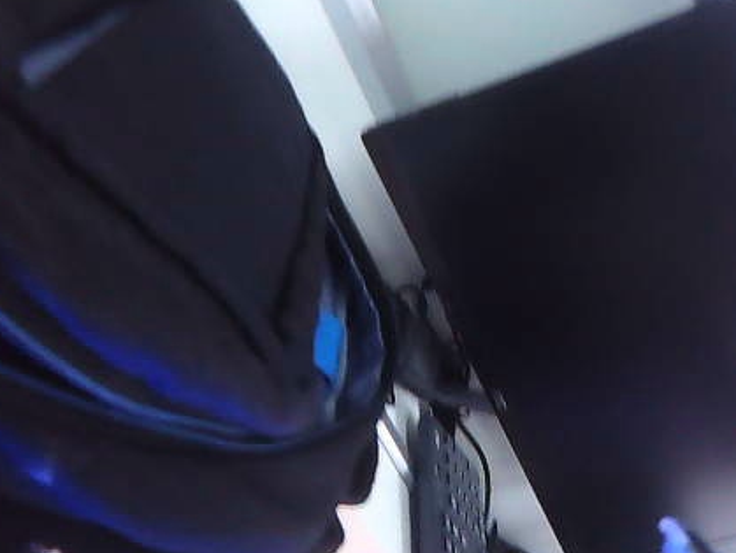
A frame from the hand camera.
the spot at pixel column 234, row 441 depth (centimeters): 23.7
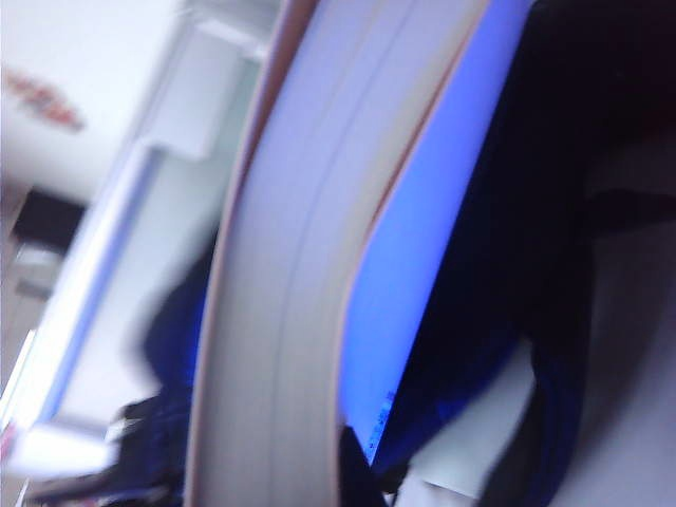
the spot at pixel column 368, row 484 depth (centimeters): 8.0
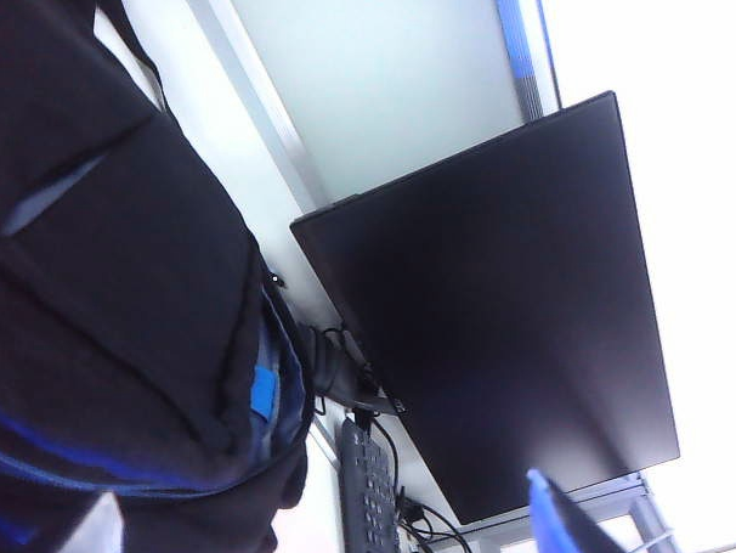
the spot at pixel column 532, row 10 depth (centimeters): 51.4
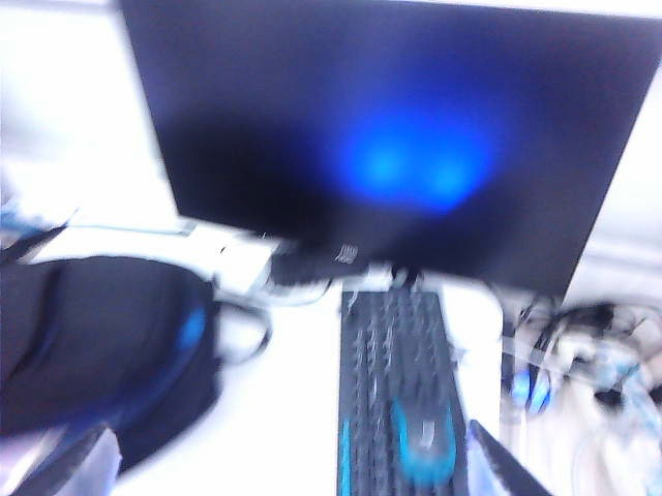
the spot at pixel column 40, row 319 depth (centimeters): 55.7
